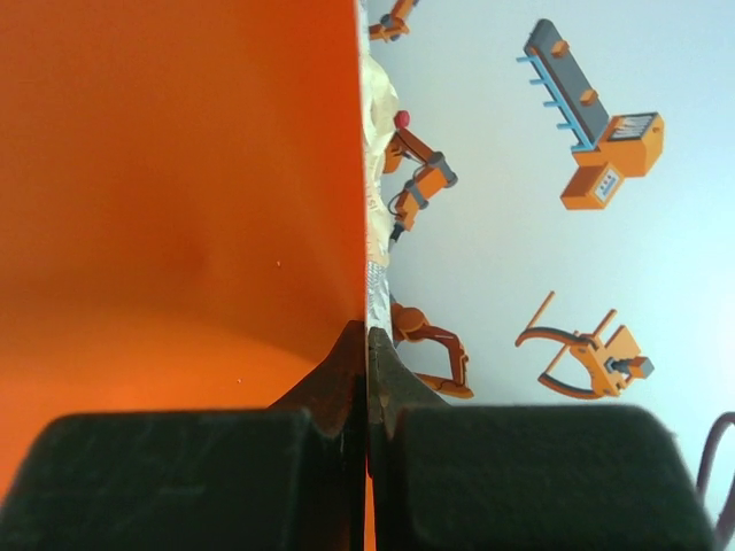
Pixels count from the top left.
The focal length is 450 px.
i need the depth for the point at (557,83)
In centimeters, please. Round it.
58 cm
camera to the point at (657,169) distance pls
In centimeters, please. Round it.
56 cm
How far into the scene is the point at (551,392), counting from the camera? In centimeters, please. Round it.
69 cm
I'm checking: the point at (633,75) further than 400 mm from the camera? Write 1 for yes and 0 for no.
1
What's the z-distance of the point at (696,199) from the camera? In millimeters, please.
555 mm
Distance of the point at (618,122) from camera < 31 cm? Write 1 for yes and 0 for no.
0
